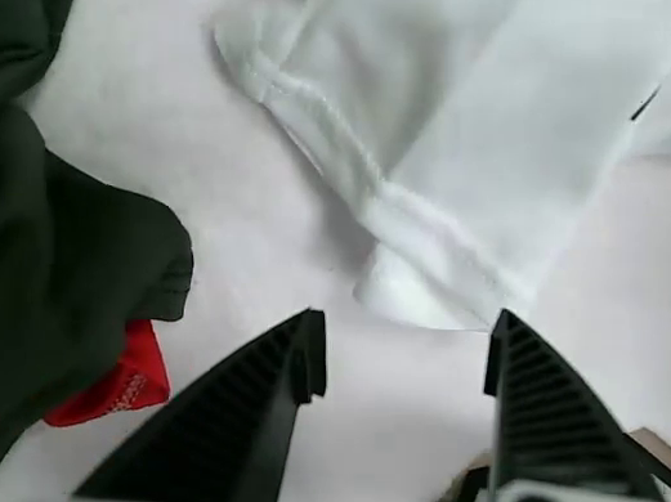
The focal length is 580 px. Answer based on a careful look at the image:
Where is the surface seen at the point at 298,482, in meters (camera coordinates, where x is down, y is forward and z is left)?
(0.097, 0.248, 0.016)

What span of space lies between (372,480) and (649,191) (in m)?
0.156

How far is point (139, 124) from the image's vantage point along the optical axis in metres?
0.180

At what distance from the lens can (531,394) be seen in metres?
0.099

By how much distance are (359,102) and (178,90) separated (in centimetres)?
5.5

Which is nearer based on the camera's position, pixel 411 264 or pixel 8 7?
pixel 8 7

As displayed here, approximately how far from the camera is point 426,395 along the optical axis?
228 millimetres

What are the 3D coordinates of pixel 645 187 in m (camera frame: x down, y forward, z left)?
(-0.021, 0.192, -0.102)

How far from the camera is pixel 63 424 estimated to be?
18.4 cm

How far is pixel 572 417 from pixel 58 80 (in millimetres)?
164

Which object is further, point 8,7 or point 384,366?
point 384,366

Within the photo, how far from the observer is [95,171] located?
0.613ft

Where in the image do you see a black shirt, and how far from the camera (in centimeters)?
(34,236), 15.6 centimeters

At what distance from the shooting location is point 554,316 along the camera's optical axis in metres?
0.213

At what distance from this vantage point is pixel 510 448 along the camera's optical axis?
8.7 cm

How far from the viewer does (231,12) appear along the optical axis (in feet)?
0.545

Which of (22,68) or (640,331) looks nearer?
(22,68)

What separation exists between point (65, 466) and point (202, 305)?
0.101m

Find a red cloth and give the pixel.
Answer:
(117, 390)
